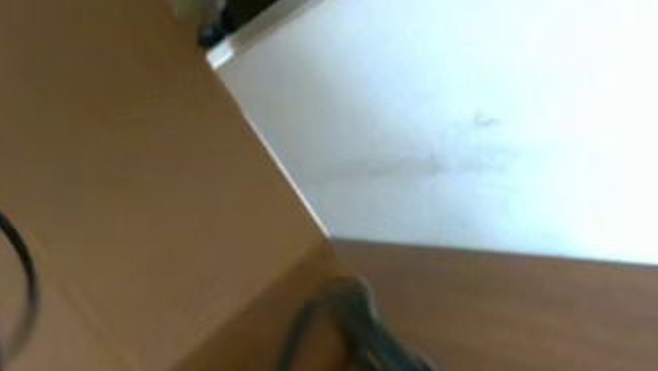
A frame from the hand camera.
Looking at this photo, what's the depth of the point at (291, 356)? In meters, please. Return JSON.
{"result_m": 0.842}
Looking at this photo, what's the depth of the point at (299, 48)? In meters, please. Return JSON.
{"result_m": 0.860}
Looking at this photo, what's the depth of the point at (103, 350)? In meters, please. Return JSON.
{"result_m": 0.965}
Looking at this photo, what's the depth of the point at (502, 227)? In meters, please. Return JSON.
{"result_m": 0.774}
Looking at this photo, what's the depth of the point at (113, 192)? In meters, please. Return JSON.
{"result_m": 0.989}
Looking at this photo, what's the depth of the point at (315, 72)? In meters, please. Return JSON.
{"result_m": 0.864}
